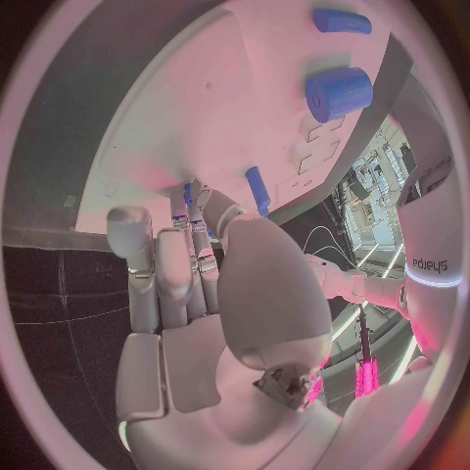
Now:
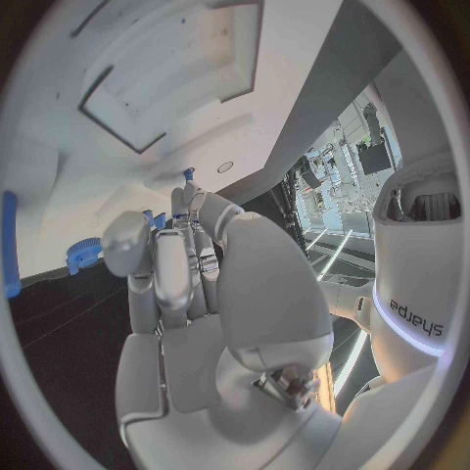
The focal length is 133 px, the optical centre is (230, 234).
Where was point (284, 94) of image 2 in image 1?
[338, 147]
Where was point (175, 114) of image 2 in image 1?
[312, 164]
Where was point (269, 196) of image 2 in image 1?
[322, 207]
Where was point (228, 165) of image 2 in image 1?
[308, 182]
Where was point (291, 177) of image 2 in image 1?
[340, 190]
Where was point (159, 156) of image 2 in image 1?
[291, 175]
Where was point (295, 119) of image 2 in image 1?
[343, 153]
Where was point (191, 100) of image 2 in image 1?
[317, 161]
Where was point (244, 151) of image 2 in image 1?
[317, 173]
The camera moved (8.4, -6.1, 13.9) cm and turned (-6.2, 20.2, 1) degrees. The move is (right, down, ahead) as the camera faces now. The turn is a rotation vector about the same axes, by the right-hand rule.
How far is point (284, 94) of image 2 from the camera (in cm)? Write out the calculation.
In image 1: (338, 147)
Lens distortion: too large to triangulate
Depth ≈ 8.5 cm
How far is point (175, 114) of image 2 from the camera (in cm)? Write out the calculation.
In image 1: (312, 164)
Lens distortion: too large to triangulate
Depth ≈ 4.9 cm
